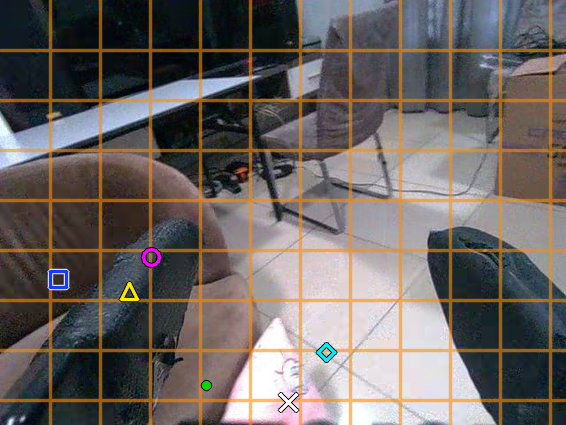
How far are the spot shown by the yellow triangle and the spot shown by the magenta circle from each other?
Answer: 1.0 centimeters.
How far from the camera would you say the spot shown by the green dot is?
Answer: 65.3 centimeters.
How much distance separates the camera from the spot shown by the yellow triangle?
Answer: 6.4 centimeters.
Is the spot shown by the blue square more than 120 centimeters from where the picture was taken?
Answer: No.
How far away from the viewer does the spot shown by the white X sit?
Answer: 66.2 centimeters.
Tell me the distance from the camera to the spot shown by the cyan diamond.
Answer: 108.9 centimeters.
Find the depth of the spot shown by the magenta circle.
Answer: 7.3 centimeters.
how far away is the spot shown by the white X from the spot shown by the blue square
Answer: 64.3 centimeters.
